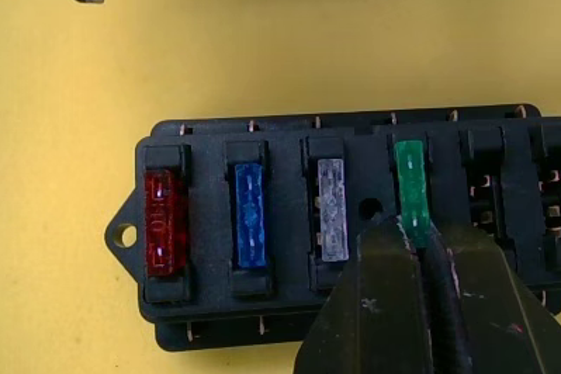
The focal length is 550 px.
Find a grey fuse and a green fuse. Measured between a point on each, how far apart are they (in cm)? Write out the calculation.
Grey fuse: pixel (333, 208), depth ≈ 10.5 cm
Green fuse: pixel (408, 194), depth ≈ 10.4 cm
Gap in the image plane ≈ 1.4 cm
Depth gap = 10.5 - 10.4 = 0.1 cm
Distance = √(gap in the image plane² + depth gap²) = √(1.4² + 0.1²) = 1.4 cm
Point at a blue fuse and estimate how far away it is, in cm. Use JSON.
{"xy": [249, 215], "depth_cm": 10.2}
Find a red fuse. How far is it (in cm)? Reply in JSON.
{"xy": [165, 221], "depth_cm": 10.0}
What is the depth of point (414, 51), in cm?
14.1
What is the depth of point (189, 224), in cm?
10.5
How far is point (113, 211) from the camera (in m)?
0.127
